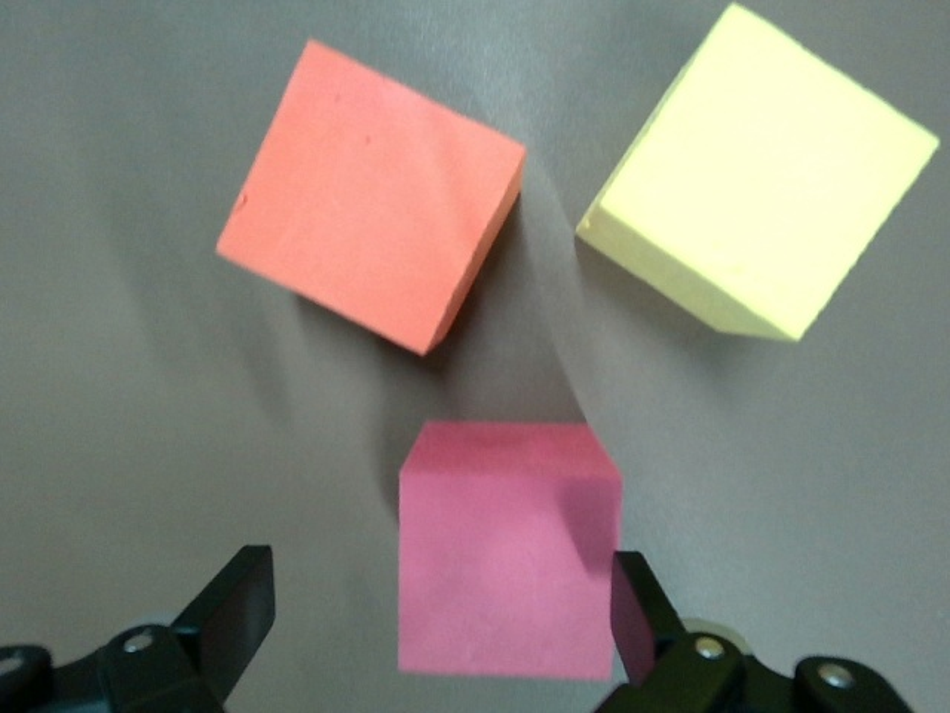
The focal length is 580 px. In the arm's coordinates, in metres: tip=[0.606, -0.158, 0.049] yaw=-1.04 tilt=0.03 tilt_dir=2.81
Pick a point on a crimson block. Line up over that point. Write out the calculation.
Crimson block: at (508, 544)
Where the gripper would land: (443, 580)
Error right in the picture ≈ 0.018 m
Error up in the picture ≈ 0.014 m
Picture right, in the arm's axes = (cos(yaw), sin(yaw)) = (cos(-1.04), sin(-1.04)) = (0.506, -0.862)
Picture up, in the arm's axes = (-sin(yaw), cos(yaw)) = (0.862, 0.506)
Move = error right × picture right + error up × picture up = 0.018 × (0.506, -0.862) + 0.014 × (0.862, 0.506) = (0.021, -0.008) m
New position = tip + move = (0.606, -0.158) + (0.021, -0.008) = (0.627, -0.166) m
Length of the move = √(0.021² + (-0.008)²) = 0.022 m
Lined up before the move (within 0.02 m)? 0.022 ≥ 0.02, so no
